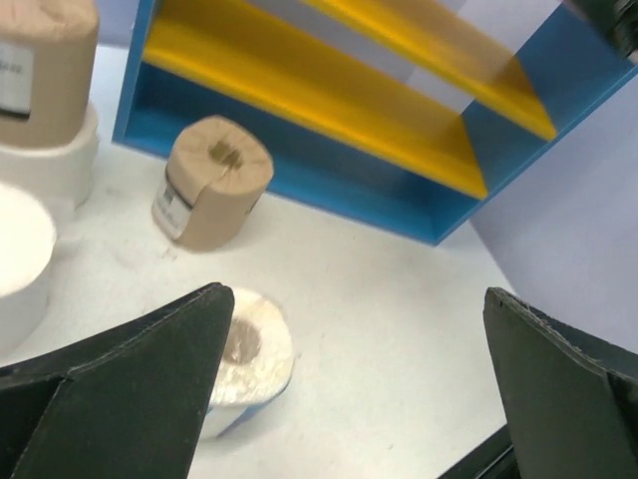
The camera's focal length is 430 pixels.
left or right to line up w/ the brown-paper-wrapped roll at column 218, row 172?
left
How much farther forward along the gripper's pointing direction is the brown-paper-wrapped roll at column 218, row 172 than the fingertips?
about 25.2cm
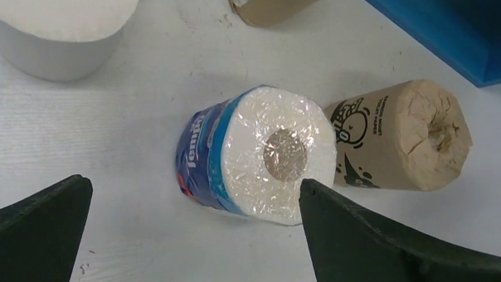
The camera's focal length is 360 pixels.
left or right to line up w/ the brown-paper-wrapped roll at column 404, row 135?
right
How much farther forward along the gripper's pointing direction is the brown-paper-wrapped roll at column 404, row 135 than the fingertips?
about 12.8cm
